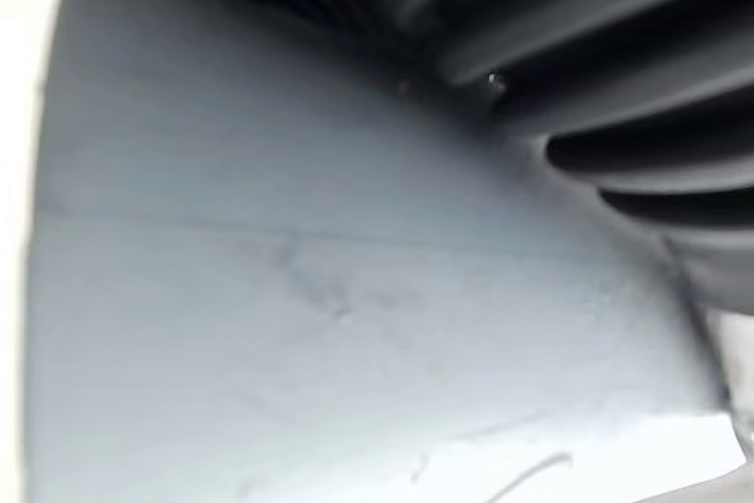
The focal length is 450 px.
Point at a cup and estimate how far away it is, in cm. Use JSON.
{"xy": [314, 350], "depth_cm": 5.9}
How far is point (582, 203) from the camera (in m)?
0.08
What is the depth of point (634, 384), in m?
0.08
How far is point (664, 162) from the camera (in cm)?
6.2
